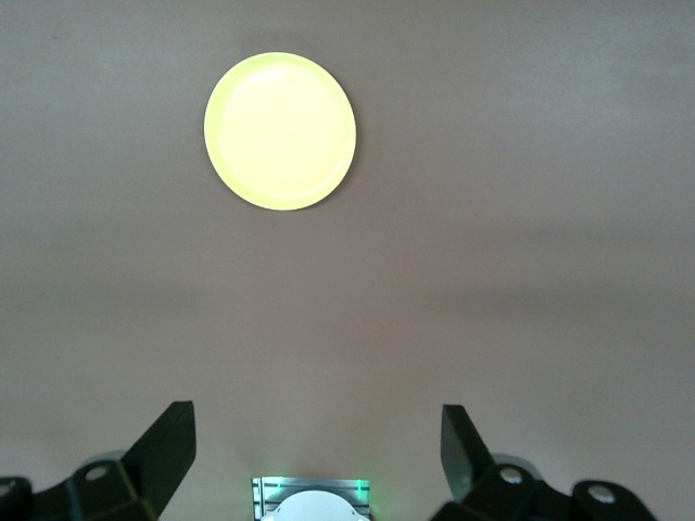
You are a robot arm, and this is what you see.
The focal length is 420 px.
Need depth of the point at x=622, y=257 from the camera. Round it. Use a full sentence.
Measured from the camera, the point at x=622, y=257 is 57 centimetres away.
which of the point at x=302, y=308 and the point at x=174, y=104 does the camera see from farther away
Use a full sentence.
Ranking the point at x=302, y=308 and the point at x=174, y=104 by depth, the farther comes out as the point at x=302, y=308.
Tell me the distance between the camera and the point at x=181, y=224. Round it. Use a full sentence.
Along the camera's viewing axis, the point at x=181, y=224 is 57 centimetres out.
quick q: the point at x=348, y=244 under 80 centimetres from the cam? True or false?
true
